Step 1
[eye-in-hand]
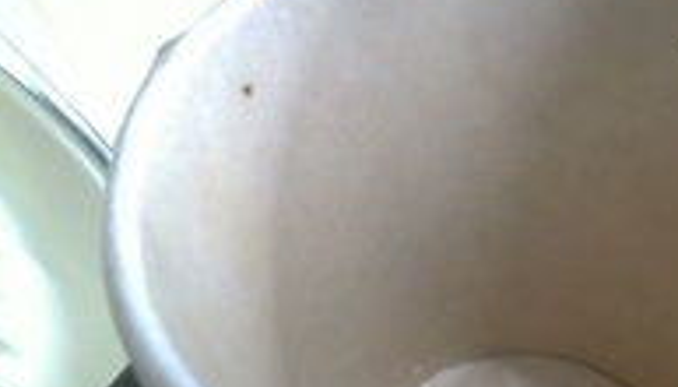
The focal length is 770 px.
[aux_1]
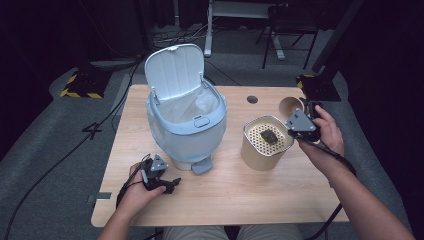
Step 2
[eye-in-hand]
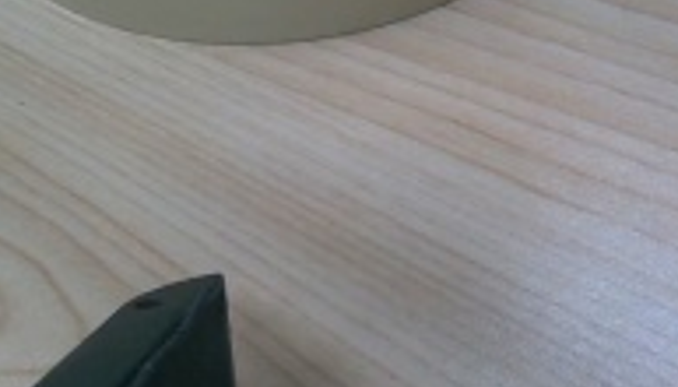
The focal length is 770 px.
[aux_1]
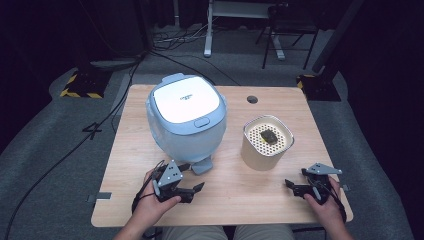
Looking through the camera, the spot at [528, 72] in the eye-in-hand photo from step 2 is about 13.2cm away.
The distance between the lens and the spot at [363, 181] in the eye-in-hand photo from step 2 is 12.4cm.
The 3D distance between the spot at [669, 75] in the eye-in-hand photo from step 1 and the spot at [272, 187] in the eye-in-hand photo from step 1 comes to 5.2cm.
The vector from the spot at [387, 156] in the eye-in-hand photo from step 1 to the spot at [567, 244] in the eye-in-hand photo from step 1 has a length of 4.4cm.
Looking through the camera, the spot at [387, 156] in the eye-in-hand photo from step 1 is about 10.5cm away.
